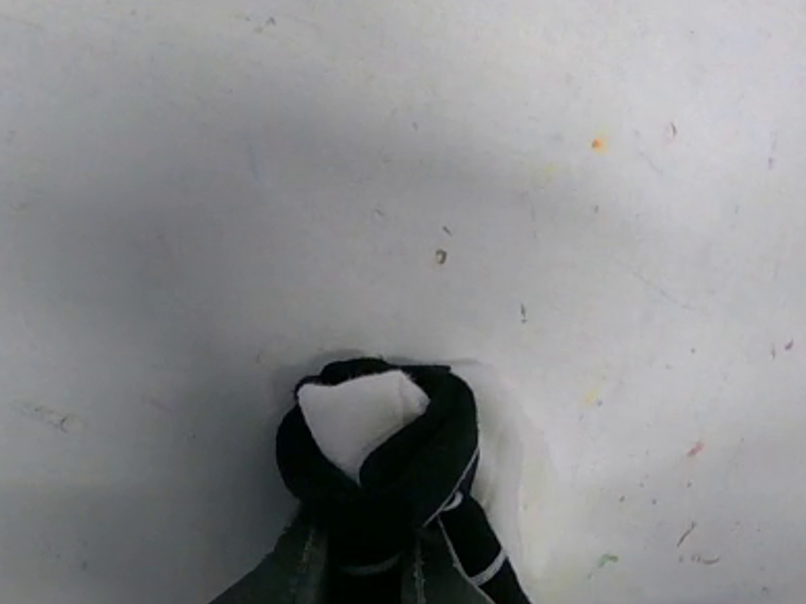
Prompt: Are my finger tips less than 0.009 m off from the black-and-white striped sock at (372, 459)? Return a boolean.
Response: False

